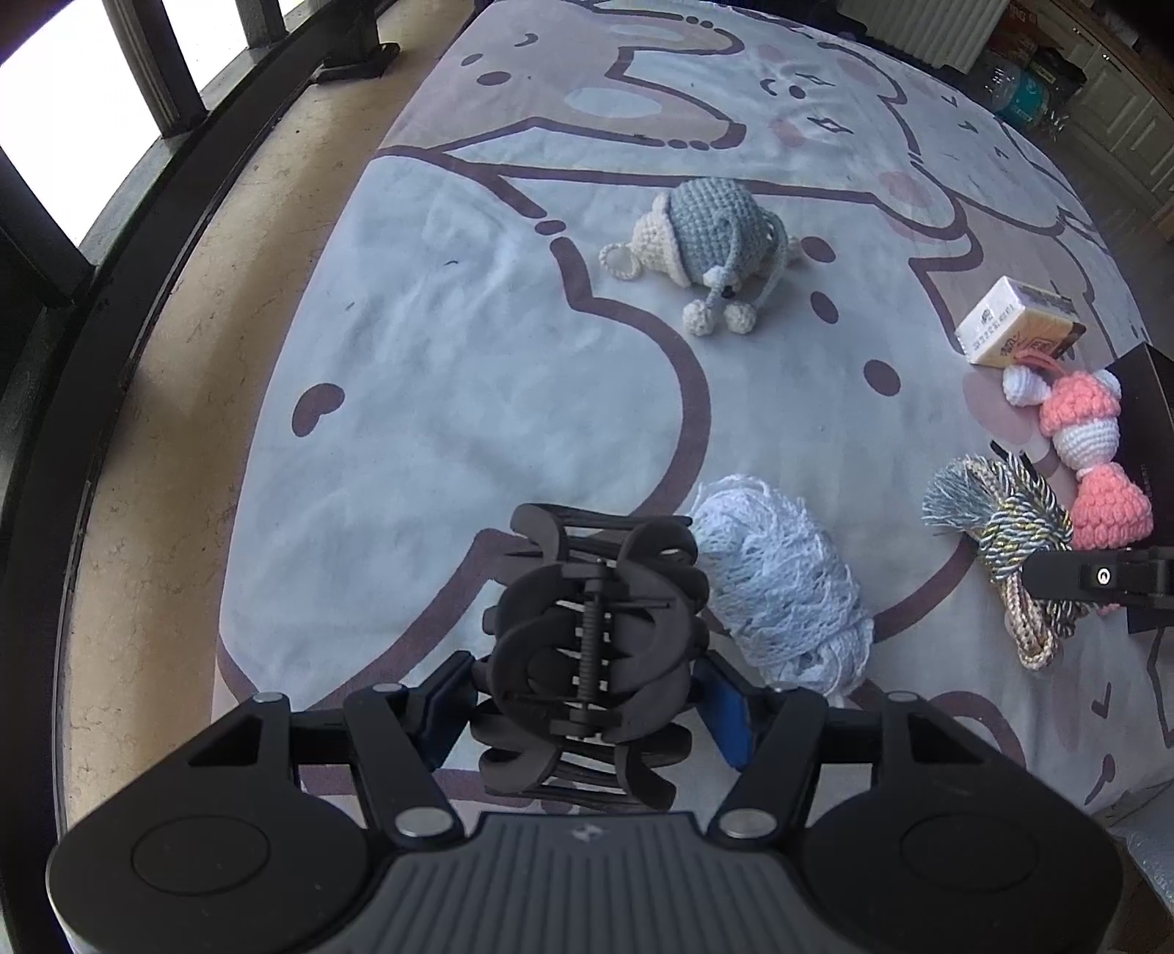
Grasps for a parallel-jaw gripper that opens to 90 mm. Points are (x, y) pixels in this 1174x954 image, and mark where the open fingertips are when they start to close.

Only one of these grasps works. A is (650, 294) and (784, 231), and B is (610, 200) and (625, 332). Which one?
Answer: A

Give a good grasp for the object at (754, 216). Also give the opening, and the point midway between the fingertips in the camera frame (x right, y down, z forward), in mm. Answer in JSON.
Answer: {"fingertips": [[634, 200], [779, 310]], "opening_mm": 88, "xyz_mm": [53, -129, 218]}

